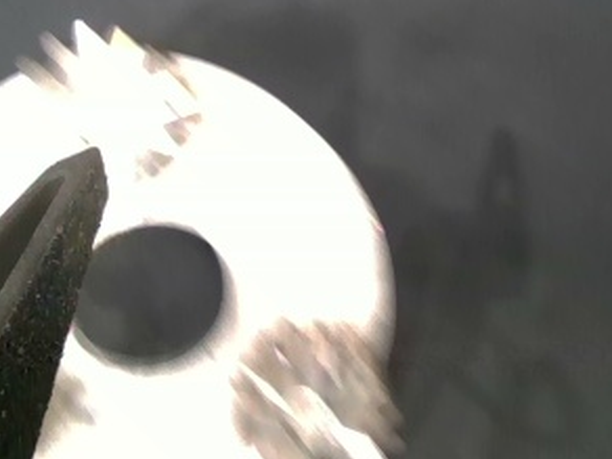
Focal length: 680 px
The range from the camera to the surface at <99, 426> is 21.2 centimeters.
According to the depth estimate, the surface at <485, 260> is 20.9 centimeters from the camera.
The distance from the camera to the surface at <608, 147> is 20.2 centimeters.
